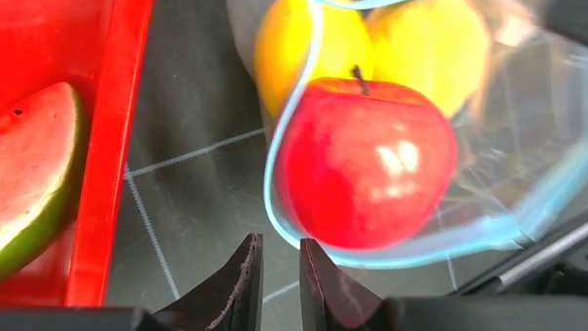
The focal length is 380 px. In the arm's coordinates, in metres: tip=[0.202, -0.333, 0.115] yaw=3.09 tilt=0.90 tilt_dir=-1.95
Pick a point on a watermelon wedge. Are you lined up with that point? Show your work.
Watermelon wedge: at (32, 146)
Where the gripper would land if it went straight down: (219, 224)
Error right in the picture ≈ -0.097 m
Error up in the picture ≈ 0.043 m
Picture right, in the arm's axes = (cos(yaw), sin(yaw)) = (cos(3.09), sin(3.09)) = (-0.999, 0.052)
Picture up, in the arm's axes = (-sin(yaw), cos(yaw)) = (-0.052, -0.999)
Move = error right * picture right + error up * picture up = -0.097 * (-0.999, 0.052) + 0.043 * (-0.052, -0.999) = (0.095, -0.048) m
New position = tip + move = (0.202, -0.333) + (0.095, -0.048) = (0.297, -0.381) m
Distance to move = sqrt(0.095^2 + (-0.048)^2) = 0.106 m
Lined up (within 0.02 m)? 0.106 >= 0.02, so no
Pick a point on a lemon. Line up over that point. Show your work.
Lemon: at (430, 39)
Where the gripper would land if it went straight down: (219, 224)
Error right in the picture ≈ 0.088 m
Error up in the picture ≈ 0.100 m
Picture right, in the arm's axes = (cos(yaw), sin(yaw)) = (cos(3.09), sin(3.09)) = (-0.999, 0.052)
Picture up, in the arm's axes = (-sin(yaw), cos(yaw)) = (-0.052, -0.999)
Move = error right * picture right + error up * picture up = 0.088 * (-0.999, 0.052) + 0.100 * (-0.052, -0.999) = (-0.093, -0.095) m
New position = tip + move = (0.202, -0.333) + (-0.093, -0.095) = (0.109, -0.428) m
Distance to move = sqrt((-0.093)^2 + (-0.095)^2) = 0.133 m
Lined up to begin with (within 0.02 m)? 0.133 >= 0.02, so no
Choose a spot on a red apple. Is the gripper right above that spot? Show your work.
Red apple: at (367, 156)
Where the gripper would land if it went straight down: (219, 224)
Error right in the picture ≈ 0.023 m
Error up in the picture ≈ 0.035 m
Picture right, in the arm's axes = (cos(yaw), sin(yaw)) = (cos(3.09), sin(3.09)) = (-0.999, 0.052)
Picture up, in the arm's axes = (-sin(yaw), cos(yaw)) = (-0.052, -0.999)
Move = error right * picture right + error up * picture up = 0.023 * (-0.999, 0.052) + 0.035 * (-0.052, -0.999) = (-0.025, -0.034) m
New position = tip + move = (0.202, -0.333) + (-0.025, -0.034) = (0.177, -0.367) m
Distance to move = sqrt((-0.025)^2 + (-0.034)^2) = 0.042 m
Lined up (within 0.02 m)? 0.042 >= 0.02, so no
